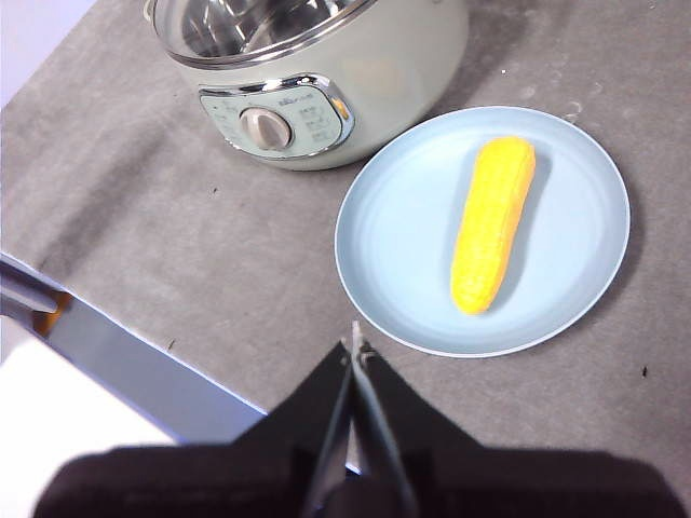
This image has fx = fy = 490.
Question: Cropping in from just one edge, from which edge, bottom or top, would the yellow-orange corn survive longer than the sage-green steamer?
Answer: Top

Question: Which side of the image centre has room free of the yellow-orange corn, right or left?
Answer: Left

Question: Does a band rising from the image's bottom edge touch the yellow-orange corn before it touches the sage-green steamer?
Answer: Yes

